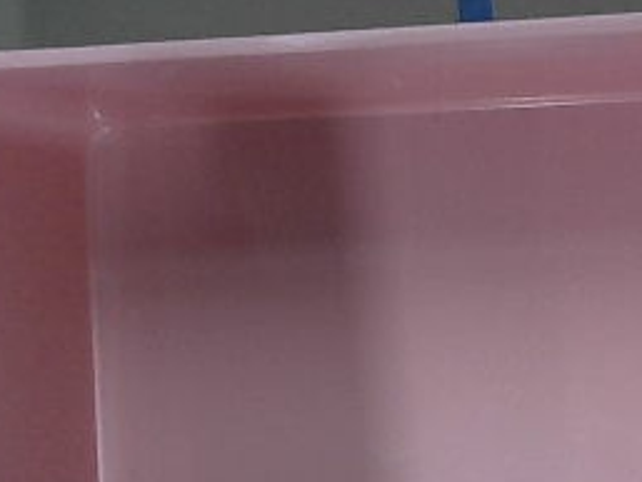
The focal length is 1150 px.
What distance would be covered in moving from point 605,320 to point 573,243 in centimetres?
2.5

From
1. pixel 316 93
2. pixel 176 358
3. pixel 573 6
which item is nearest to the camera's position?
pixel 316 93

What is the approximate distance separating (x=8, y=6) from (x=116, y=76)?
109 mm

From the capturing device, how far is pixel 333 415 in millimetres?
355

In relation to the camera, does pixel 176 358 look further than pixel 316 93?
Yes

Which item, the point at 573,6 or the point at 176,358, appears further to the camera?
the point at 176,358

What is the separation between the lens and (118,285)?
1.193ft

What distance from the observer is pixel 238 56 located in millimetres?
255

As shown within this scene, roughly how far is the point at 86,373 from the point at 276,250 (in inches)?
2.73

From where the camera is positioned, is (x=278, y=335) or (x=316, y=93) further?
(x=278, y=335)

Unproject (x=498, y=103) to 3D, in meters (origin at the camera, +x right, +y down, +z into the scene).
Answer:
(0.053, -0.041, 0.340)

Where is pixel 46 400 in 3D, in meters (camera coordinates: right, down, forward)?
(-0.078, 0.045, 0.337)

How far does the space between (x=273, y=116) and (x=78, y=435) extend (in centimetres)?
11.2

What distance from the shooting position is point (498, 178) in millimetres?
343

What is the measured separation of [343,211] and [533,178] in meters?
0.058

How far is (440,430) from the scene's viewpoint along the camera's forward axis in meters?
0.350

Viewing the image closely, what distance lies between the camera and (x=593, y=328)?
1.118 feet

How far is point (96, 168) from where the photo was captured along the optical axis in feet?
1.189

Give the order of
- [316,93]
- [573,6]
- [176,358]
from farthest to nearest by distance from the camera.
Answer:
[176,358]
[573,6]
[316,93]

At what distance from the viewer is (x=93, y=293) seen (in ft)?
1.197

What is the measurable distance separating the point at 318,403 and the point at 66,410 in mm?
74

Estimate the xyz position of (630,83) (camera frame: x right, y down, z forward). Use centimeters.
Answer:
(8.7, -4.4, 31.9)

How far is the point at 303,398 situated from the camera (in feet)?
1.170
